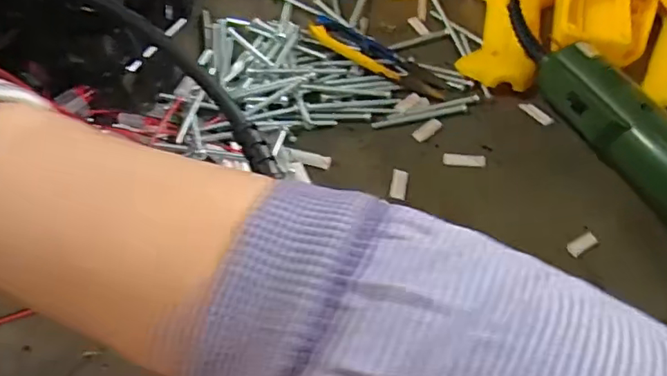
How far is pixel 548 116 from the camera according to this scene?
0.34 metres

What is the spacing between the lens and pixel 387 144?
32.6 cm

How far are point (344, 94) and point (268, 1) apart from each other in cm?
11.0

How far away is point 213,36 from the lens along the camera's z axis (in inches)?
14.35

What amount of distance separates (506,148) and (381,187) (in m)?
0.09

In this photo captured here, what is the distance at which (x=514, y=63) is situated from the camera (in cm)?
33.8

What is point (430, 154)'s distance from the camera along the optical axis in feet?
1.06

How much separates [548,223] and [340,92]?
147 mm

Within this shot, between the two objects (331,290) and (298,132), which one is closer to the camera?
(331,290)

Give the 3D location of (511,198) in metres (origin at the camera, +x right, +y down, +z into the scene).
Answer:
(0.104, 0.006, 0.312)

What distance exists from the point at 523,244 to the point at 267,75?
7.31 inches

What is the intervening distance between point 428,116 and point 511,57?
6.6 cm

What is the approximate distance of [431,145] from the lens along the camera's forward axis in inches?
12.82

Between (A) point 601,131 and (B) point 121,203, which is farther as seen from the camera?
(A) point 601,131

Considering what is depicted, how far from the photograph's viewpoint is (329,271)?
13.0 cm

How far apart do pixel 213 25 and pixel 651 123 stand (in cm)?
28.2

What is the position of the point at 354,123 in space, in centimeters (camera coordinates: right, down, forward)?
(1.3, -4.1, 33.3)

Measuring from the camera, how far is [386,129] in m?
0.33

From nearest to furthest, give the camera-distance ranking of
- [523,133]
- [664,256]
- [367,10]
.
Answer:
[664,256]
[523,133]
[367,10]

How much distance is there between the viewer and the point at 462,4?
39.4cm

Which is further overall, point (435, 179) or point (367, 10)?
point (367, 10)

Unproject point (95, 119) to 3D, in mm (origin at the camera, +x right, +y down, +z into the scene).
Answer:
(-145, -42, 323)

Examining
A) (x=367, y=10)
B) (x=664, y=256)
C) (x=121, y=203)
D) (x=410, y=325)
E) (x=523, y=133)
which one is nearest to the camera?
(x=410, y=325)
